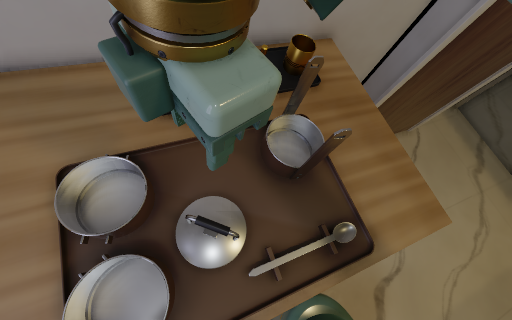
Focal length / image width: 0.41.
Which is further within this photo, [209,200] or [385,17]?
[385,17]

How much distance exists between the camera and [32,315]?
0.280 meters

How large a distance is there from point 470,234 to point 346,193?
161.8 cm

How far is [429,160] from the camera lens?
1609 millimetres

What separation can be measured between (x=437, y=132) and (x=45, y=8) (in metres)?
2.251

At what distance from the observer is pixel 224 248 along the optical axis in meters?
0.342

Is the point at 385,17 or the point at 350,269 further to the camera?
the point at 385,17

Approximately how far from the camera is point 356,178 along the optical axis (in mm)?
455

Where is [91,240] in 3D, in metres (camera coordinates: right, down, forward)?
(-0.239, 0.117, 0.321)

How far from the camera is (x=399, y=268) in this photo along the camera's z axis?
1.240 metres

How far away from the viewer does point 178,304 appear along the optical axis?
12.18 inches

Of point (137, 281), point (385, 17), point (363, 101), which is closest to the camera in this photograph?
point (137, 281)

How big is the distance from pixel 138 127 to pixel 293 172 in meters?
0.296

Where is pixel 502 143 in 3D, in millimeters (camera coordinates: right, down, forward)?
(1906, -128, 1709)

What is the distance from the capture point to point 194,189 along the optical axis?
1.242ft

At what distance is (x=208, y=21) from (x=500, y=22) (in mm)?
1074

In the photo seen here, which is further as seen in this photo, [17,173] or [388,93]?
[388,93]

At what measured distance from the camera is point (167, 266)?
0.325 metres

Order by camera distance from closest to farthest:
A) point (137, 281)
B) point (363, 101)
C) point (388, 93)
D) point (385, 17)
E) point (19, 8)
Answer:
point (137, 281) < point (19, 8) < point (363, 101) < point (385, 17) < point (388, 93)

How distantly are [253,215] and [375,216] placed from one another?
0.790 feet

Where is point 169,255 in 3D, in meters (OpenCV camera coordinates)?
(-0.130, 0.143, 0.332)

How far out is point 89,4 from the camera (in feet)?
1.196

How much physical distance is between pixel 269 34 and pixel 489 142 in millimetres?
2224
